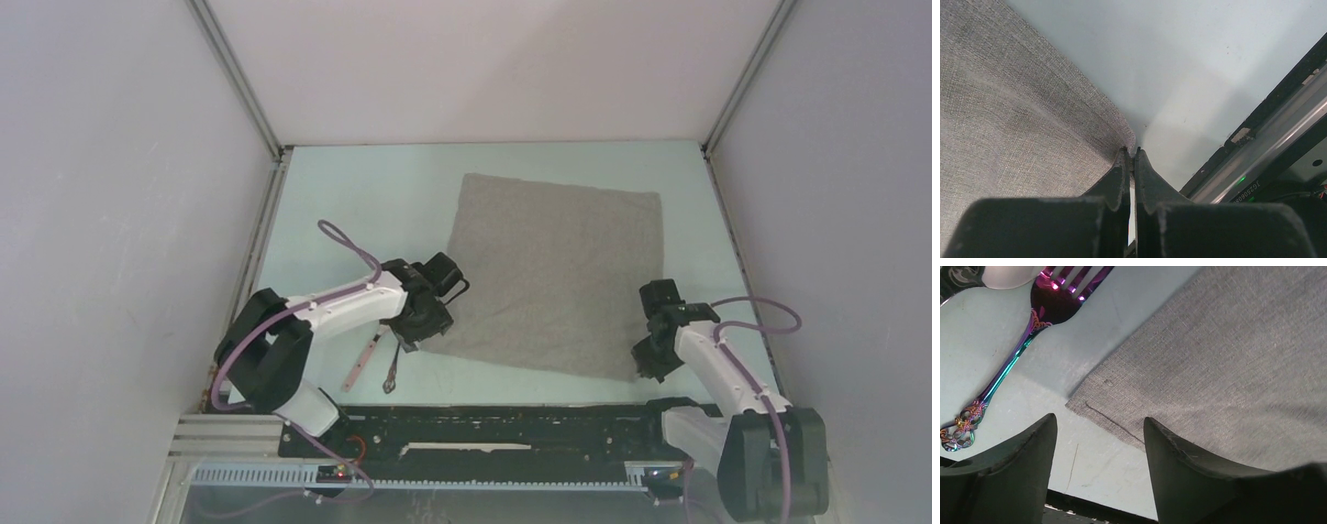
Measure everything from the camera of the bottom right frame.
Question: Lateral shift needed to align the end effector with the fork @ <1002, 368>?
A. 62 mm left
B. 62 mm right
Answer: A. 62 mm left

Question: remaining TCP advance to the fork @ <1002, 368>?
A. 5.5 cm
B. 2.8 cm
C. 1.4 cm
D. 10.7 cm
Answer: B. 2.8 cm

